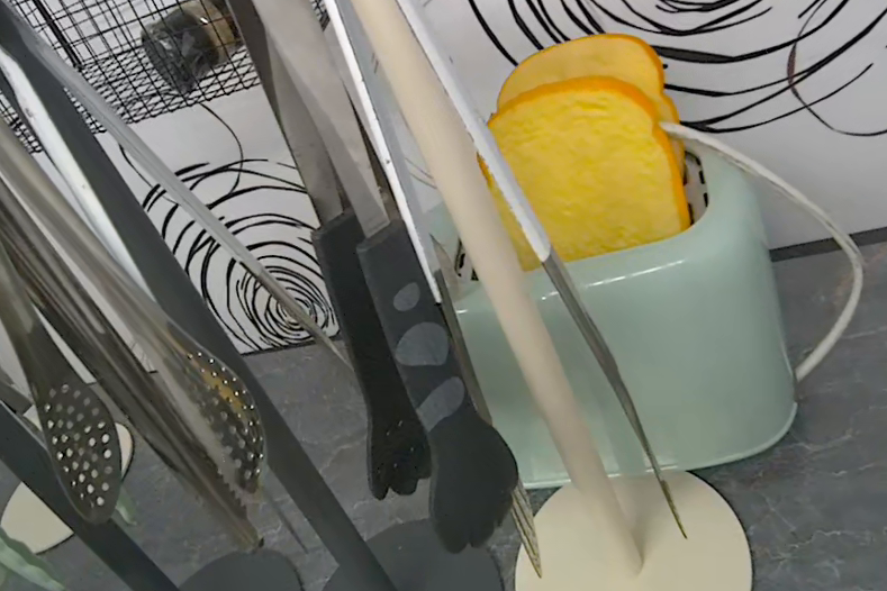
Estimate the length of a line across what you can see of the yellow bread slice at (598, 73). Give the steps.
True size ~ 8.6 cm
Edge pixels: (514, 68), (663, 78)
Size in the image = sqrt((663 - 514)**2 + (78 - 68)**2) = 149 px
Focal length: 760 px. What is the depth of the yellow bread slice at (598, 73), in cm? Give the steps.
Depth = focal length * true size / size in the image = 760 * 8.6 / 149 = 43.9 cm
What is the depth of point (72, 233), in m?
0.26
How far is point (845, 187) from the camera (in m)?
0.58
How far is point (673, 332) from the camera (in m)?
0.41
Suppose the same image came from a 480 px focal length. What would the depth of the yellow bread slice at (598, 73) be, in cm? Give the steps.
Depth = focal length * true size / size in the image = 480 * 8.6 / 149 = 27.7 cm
